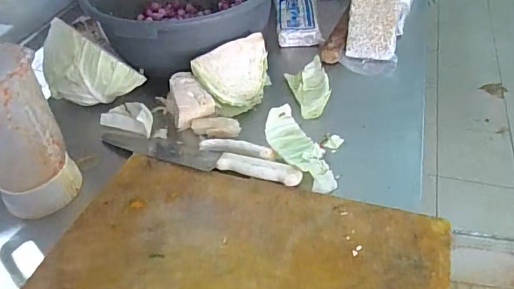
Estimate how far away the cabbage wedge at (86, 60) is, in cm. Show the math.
Edges: (51, 21), (143, 84)
Real size: about 19.8 cm
Size in pixels = sqrt((143 - 51)^2 + (84 - 21)^2) = 112 px
Focal length: about 440 px
Depth = focal length * real size / size in pixels = 440 * 19.8 / 112 = 77.8 cm
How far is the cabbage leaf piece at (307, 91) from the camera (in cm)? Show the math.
Edges: (318, 55), (305, 119)
Real size: about 12.0 cm
Size in pixels = sqrt((318 - 305)^2 + (119 - 55)^2) = 65 px
Depth = focal length * real size / size in pixels = 440 * 12.0 / 65 = 81.2 cm
